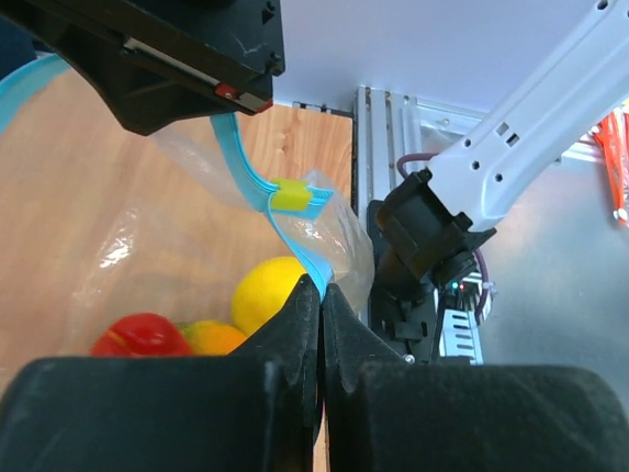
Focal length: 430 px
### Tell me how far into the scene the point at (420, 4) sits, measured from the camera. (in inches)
20.5in

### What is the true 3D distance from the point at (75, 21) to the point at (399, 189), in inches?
10.6in

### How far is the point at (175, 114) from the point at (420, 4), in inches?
17.8in

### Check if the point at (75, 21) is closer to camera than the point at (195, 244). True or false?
true

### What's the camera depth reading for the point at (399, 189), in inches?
13.6in

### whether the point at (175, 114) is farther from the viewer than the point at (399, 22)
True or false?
false

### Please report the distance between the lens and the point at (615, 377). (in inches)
17.7in

